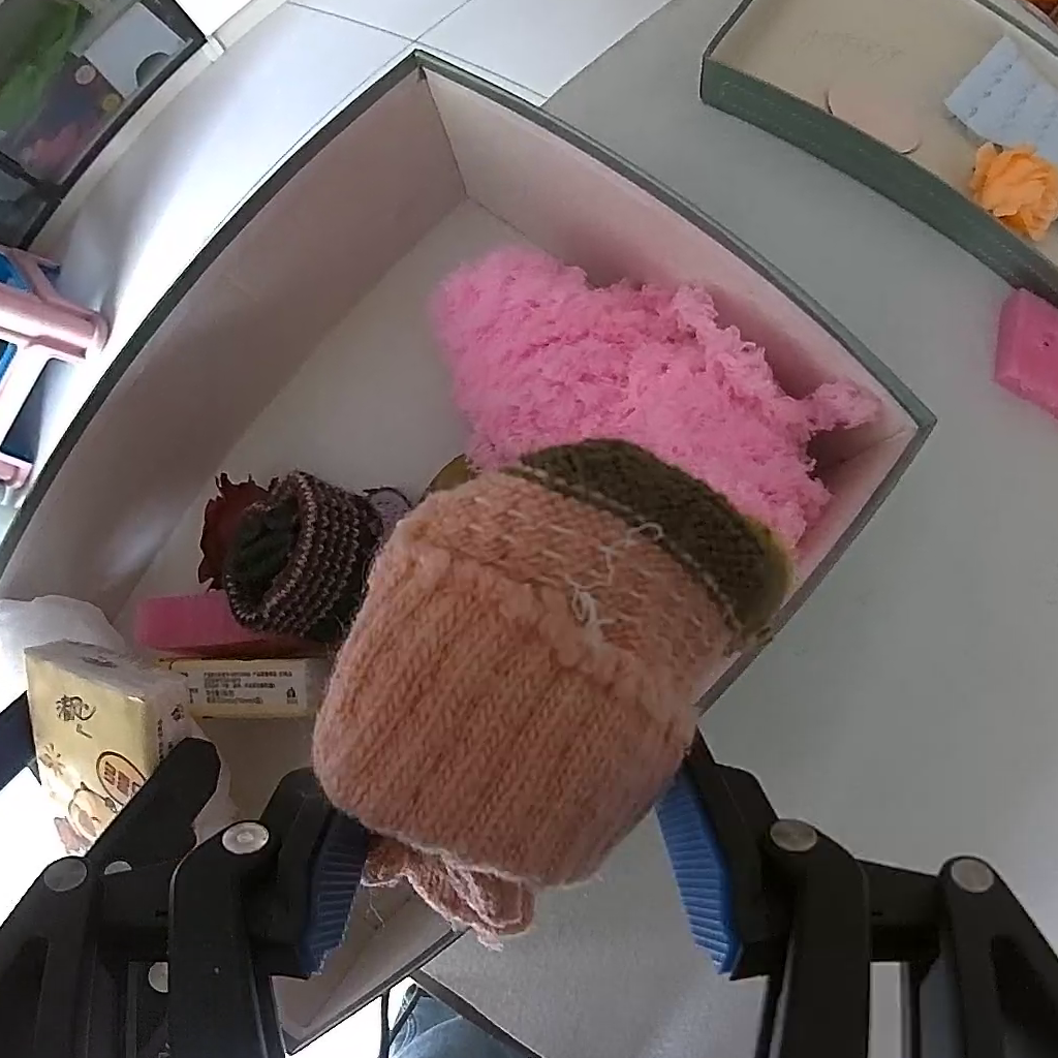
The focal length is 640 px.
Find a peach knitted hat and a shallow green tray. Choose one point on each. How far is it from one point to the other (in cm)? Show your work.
Peach knitted hat: at (523, 678), depth: about 7.9 cm
Shallow green tray: at (833, 130), depth: about 21.0 cm
Offset across the image: about 24.8 cm
Depth offset = 21.0 - 7.9 = 13.1 cm
Distance = sqrt(offset across the image^2 + depth offset^2) = sqrt(24.8^2 + 13.1^2) = 28.0 cm
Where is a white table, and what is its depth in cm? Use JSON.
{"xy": [946, 678], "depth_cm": 21.8}
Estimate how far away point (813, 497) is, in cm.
16.4
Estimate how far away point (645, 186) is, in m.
0.153
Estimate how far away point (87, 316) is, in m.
0.879
